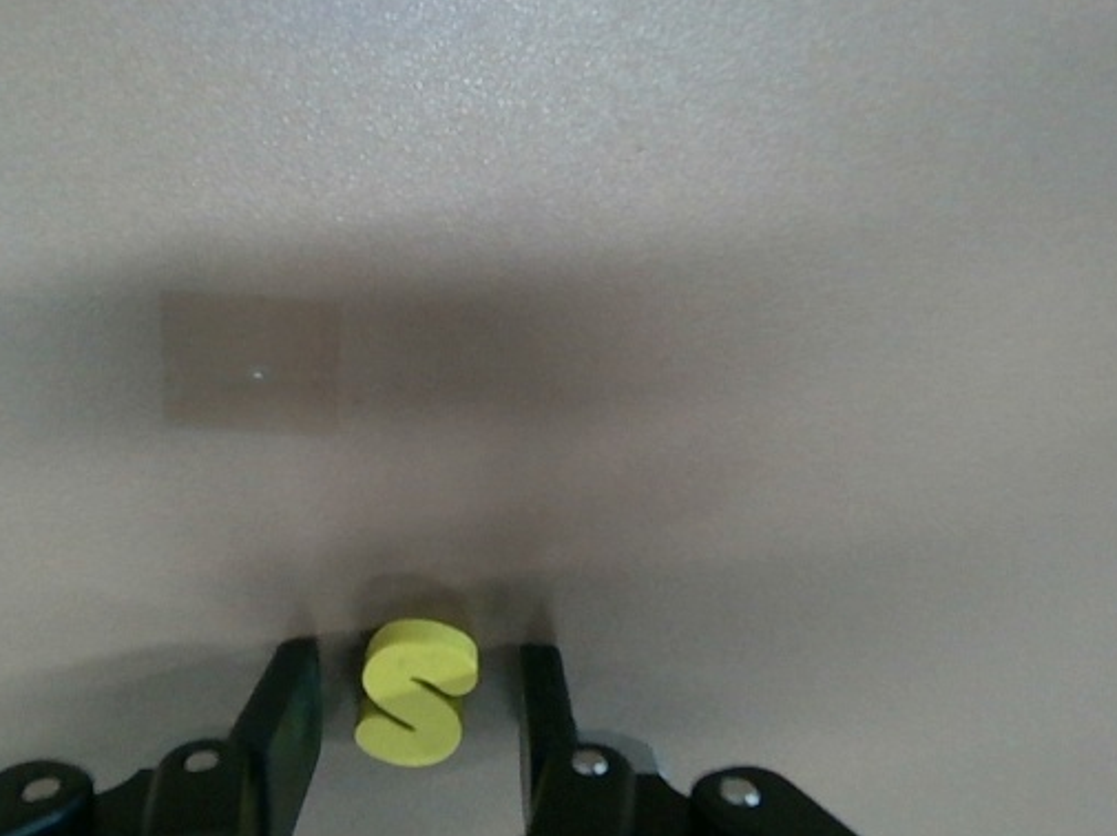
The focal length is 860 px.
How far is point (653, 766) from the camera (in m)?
0.159
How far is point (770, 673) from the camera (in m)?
0.154
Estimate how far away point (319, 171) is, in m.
0.136
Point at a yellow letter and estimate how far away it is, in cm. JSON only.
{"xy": [423, 664], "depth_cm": 14.7}
